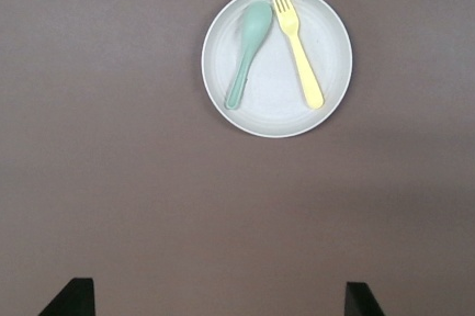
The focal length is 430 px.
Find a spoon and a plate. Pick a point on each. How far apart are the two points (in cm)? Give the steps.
Spoon: pixel (259, 13), depth: about 56.3 cm
Plate: pixel (273, 112), depth: about 59.6 cm
Gap across the image: about 13.0 cm
Depth gap = 59.6 - 56.3 = 3.3 cm
Straight-line distance = sqrt(gap across the image^2 + depth gap^2) = sqrt(13.0^2 + 3.3^2) = 13.4 cm
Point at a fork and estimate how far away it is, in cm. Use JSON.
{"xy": [285, 13], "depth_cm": 56.6}
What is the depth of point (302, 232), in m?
0.622
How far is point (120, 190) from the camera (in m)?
0.622
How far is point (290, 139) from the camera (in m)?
0.603
